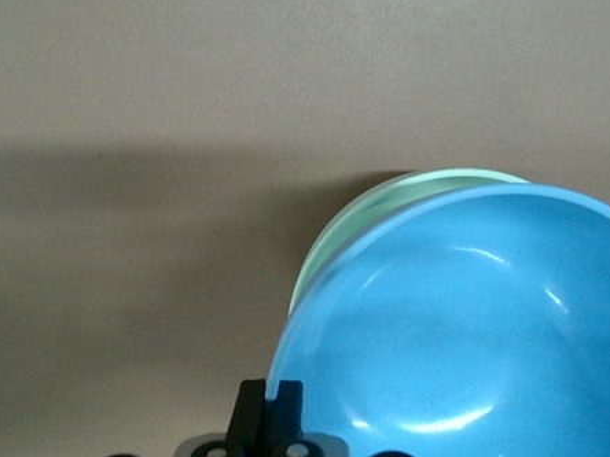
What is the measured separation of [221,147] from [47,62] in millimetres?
83

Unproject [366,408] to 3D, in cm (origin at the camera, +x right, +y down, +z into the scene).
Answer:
(2.0, 6.0, 17.9)

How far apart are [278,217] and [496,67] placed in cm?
12.4

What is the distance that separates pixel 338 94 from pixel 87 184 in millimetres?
123

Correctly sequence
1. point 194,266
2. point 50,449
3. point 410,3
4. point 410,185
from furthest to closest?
point 50,449
point 194,266
point 410,3
point 410,185

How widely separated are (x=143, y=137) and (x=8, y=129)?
58 millimetres

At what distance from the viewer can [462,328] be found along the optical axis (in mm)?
176

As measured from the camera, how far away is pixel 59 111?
0.763ft

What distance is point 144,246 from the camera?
10.05 inches

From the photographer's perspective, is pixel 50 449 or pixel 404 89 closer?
pixel 404 89

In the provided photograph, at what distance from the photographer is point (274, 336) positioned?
27.7cm

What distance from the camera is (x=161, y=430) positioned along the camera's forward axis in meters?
0.29

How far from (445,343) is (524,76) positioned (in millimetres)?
142

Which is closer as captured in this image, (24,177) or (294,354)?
(294,354)

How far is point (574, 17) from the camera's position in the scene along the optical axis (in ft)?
0.79

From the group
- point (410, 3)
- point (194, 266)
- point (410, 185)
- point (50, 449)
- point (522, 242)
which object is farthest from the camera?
point (50, 449)

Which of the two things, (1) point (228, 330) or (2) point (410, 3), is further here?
(1) point (228, 330)

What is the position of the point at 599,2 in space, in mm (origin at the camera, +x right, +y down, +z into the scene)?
(136, -105, 240)

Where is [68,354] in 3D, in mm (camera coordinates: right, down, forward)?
(-119, 63, 269)

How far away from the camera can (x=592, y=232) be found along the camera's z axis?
144 millimetres

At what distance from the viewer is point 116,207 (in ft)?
0.81

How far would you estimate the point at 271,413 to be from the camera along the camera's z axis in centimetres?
14.6

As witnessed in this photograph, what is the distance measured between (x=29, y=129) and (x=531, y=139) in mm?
234
